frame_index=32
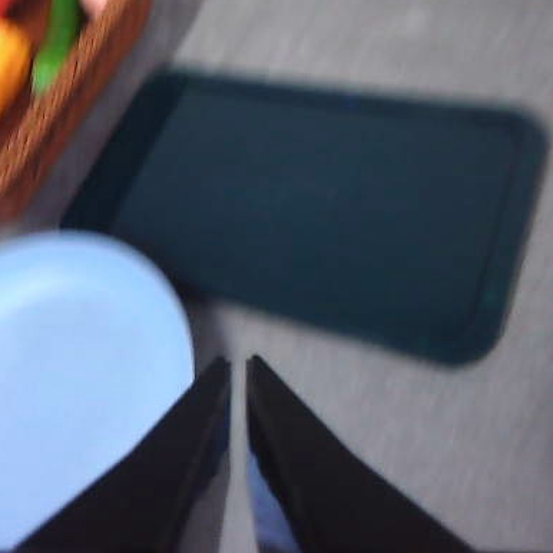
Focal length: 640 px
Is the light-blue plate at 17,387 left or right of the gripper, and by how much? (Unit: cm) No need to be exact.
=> 12 cm left
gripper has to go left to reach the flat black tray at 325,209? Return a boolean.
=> False
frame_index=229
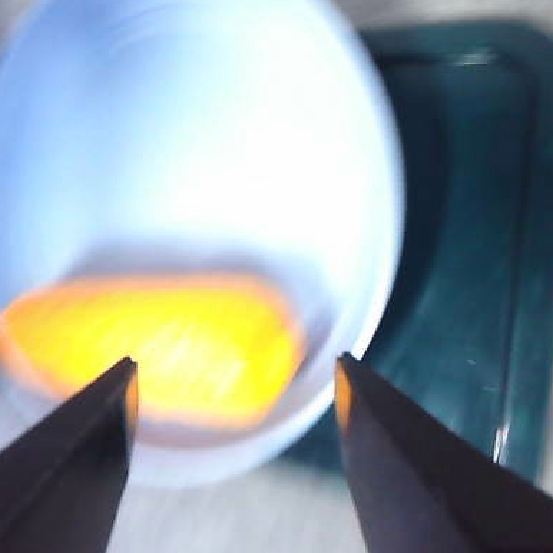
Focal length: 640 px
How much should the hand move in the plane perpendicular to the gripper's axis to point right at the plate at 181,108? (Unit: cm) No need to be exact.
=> 2 cm left; 2 cm up
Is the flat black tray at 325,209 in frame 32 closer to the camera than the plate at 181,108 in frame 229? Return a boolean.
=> False
